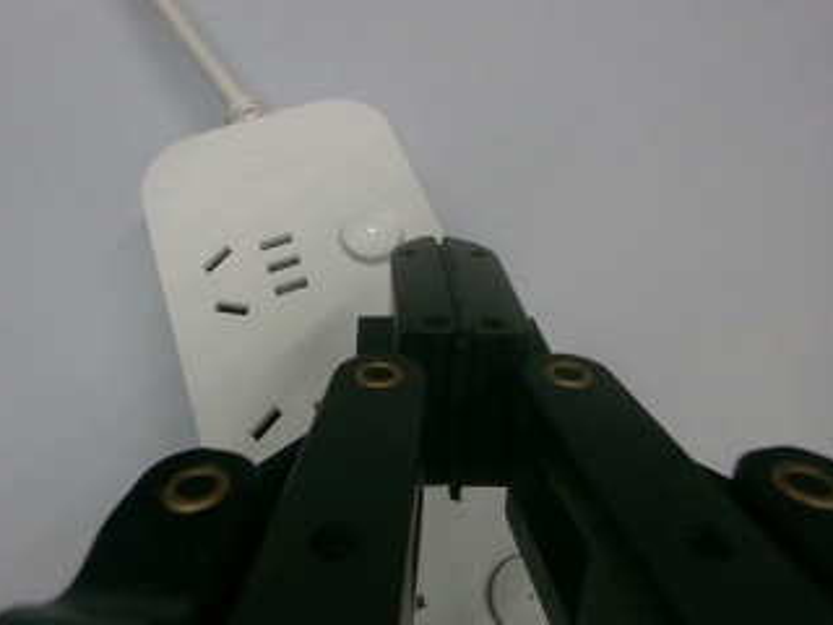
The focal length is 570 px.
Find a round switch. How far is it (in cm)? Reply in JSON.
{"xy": [368, 227], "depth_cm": 14.0}
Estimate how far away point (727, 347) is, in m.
0.161
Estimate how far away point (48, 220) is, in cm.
17.6
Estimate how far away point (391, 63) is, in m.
0.206
